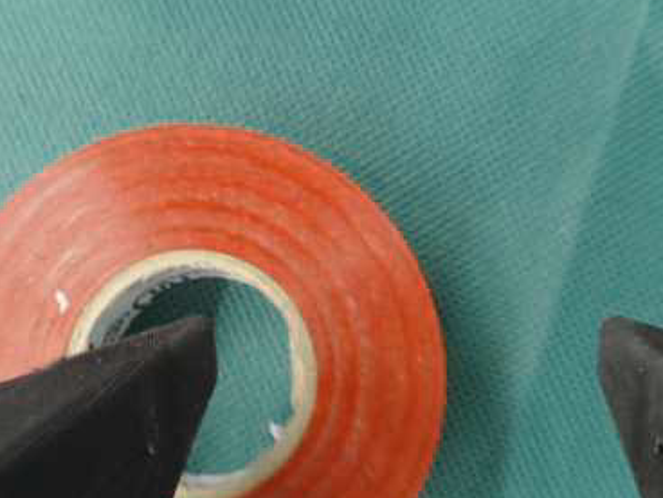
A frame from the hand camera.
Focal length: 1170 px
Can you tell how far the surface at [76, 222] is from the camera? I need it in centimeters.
~17.2 centimetres
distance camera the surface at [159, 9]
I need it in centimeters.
~19.6 centimetres
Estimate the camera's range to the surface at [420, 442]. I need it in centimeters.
~16.6 centimetres
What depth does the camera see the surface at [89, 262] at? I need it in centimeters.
~17.1 centimetres
